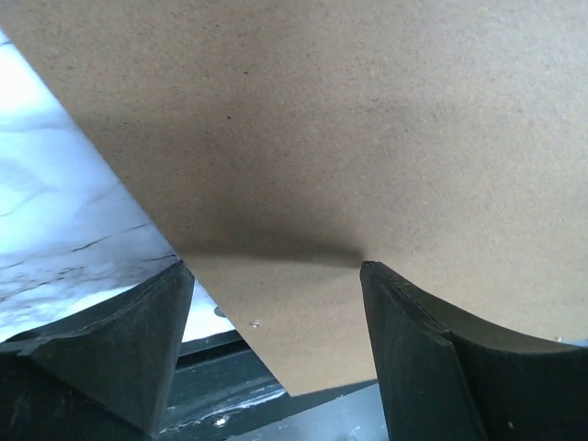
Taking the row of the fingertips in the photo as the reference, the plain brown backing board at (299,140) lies above it.
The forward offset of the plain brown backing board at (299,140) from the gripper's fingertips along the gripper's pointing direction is 1.5 centimeters.
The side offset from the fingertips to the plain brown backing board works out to 0.7 centimeters to the right.
